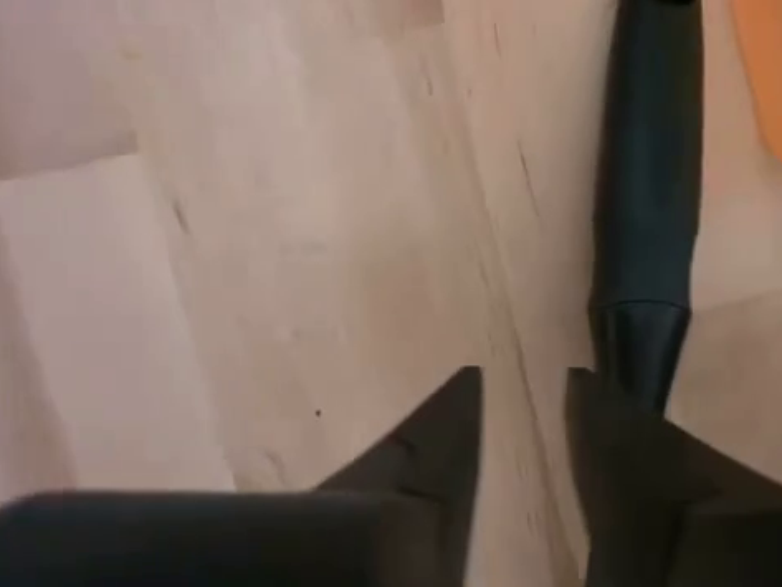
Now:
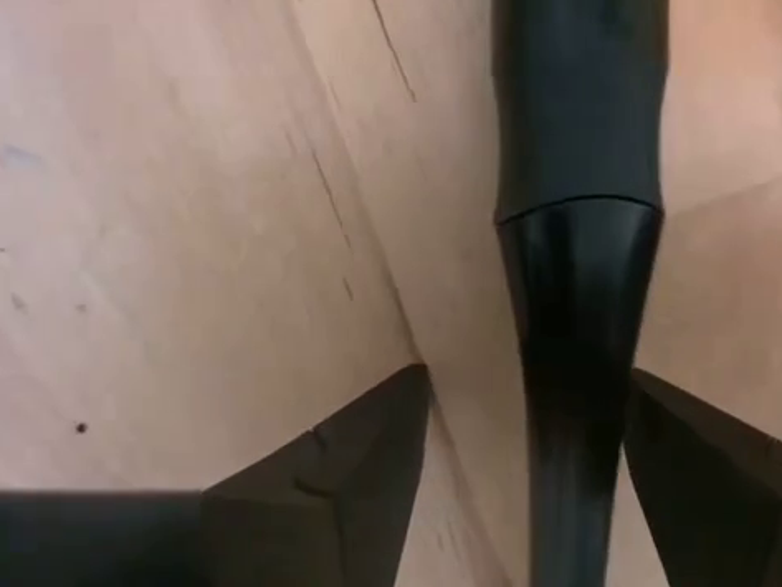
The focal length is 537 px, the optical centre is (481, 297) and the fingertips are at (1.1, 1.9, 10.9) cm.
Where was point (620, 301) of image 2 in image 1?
[663, 364]
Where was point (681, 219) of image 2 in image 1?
[703, 315]
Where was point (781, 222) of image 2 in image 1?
[772, 323]
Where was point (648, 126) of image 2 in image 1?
[684, 262]
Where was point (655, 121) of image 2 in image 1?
[689, 255]
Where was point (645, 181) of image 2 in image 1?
[680, 293]
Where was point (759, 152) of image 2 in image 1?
[758, 273]
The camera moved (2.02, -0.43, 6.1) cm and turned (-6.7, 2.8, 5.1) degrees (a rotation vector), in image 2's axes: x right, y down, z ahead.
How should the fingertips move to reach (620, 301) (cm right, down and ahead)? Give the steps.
Same point in image 1: (663, 364)
Lens distortion: small, but there's too little parallax to triangulate reliably
Estimated depth ≈ 9.1 cm
Right of the camera = (x − centre x) × depth / focal length = (620 − 481) × 9.1 / 537 = 2.4 cm
Down from the camera = (y − centre y) × depth / focal length = (301 − 297) × 9.1 / 537 = 0.1 cm
From the fingertips = (right, down, depth) − fingertips = (2.4, 0.1, 9.1) − (1.1, 1.9, 10.9) = (1.3, -1.8, -1.8) cm
Between the fingers? no
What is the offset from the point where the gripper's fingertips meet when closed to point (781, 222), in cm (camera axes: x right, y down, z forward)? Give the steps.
Same point in image 1: (772, 323)
Lens distortion: small
Corrected for the turn = (772, 323) rotated by (6.7, -2.8, -5.1) degrees = (738, 236)
Parallax in x = 738 − 781 = -43 px
Pixels from centre = 738 − 481 = 257 px
Depth = (focal length × move right − pixels from centre × move ahead) / parallax = (537 × 2.02 − 257 × 6.1) / (-43) = (1084.74 − 1567.7) / (-43) = -482.96 / (-43) = 11.2 cm
Right of the camera = (x − centre x) × depth / focal length = (781 − 481) × 11.2 / 537 = 6.3 cm
Down from the camera = (y − centre y) × depth / focal length = (222 − 297) × 11.2 / 537 = -1.6 cm
From the fingertips = (right, down, depth) − fingertips = (6.3, -1.6, 11.2) − (1.1, 1.9, 10.9) = (5.2, -3.5, 0.3) cm
Between the fingers? no
